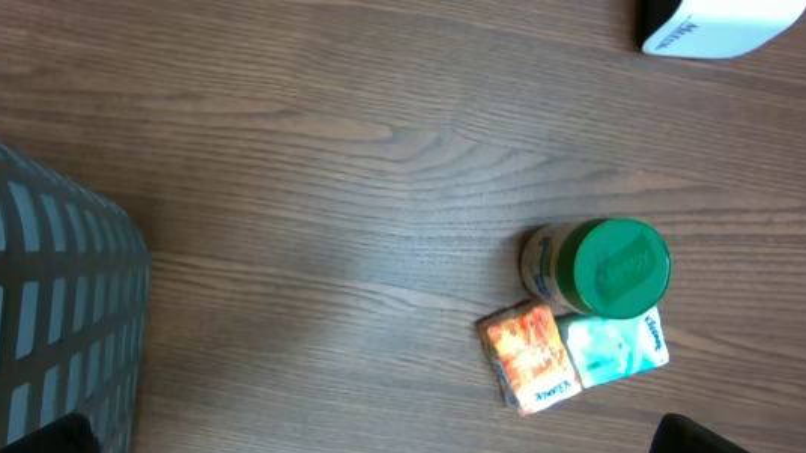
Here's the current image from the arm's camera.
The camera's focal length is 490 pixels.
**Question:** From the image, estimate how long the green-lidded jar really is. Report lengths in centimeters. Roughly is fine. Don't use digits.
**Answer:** ten centimetres

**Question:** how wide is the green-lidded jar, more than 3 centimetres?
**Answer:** yes

